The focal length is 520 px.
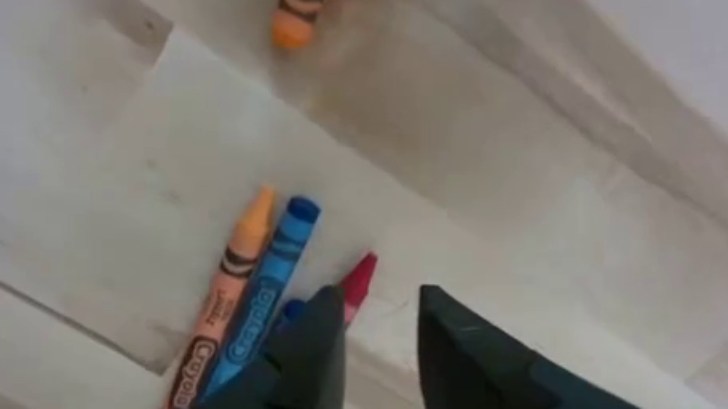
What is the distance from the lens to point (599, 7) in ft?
0.413

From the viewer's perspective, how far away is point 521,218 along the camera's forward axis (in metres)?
0.140

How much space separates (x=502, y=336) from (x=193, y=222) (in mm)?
90

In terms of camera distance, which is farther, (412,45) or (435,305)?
(412,45)

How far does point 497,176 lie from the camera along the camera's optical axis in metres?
0.137

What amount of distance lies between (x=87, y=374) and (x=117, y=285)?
3.3cm

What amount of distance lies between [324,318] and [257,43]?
7.3cm

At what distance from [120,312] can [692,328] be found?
164mm

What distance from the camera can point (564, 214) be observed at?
0.140m

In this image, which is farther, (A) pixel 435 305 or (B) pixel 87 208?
(B) pixel 87 208

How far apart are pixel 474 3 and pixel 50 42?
0.103 m

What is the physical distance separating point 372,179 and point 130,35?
69 mm

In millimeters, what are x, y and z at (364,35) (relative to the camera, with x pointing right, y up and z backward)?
(0, 40, -127)

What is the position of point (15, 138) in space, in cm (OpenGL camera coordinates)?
(-9.1, 1.7, -13.2)

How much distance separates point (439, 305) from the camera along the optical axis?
0.095m

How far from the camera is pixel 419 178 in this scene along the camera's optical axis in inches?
5.37

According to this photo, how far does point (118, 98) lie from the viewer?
0.130 m

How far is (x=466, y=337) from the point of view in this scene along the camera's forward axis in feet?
0.265

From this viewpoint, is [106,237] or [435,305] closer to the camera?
[435,305]

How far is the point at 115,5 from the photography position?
0.124m

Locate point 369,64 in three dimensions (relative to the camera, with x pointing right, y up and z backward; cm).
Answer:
(0.1, 3.4, -12.9)
